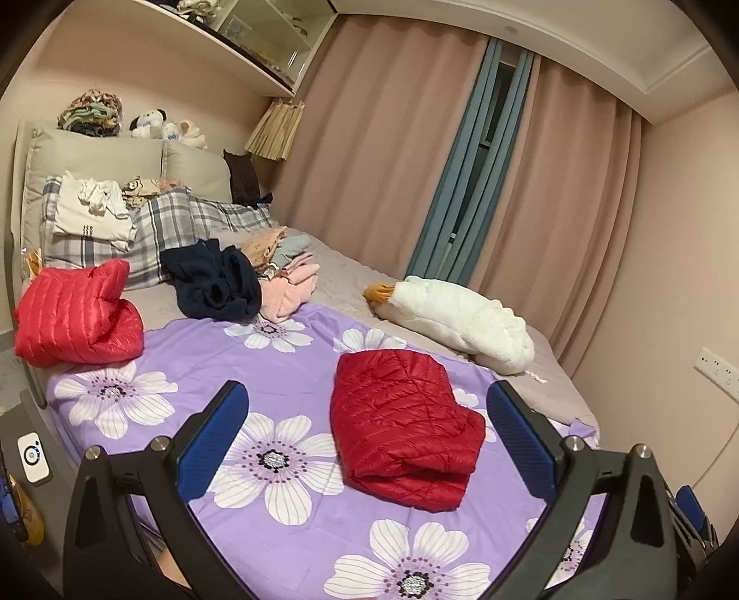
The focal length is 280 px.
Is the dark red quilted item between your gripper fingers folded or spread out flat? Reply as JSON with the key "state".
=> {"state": "folded"}
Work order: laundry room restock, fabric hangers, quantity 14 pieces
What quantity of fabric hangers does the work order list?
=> 14 pieces
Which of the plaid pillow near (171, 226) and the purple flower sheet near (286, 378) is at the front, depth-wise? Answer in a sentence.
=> Comparing how far the plaid pillow near (171, 226) and the purple flower sheet near (286, 378) are from the camera, the nearer is the purple flower sheet.
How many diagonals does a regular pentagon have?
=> Five
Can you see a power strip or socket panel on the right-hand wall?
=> Yes
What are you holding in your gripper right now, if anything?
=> Nothing
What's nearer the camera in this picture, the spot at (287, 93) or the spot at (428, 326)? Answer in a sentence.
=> Of the spot at (428, 326) and the spot at (287, 93), the one nearer the lens is the spot at (428, 326).
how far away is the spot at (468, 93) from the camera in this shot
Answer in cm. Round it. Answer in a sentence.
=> The spot at (468, 93) lies at roughly 124 cm from the camera.
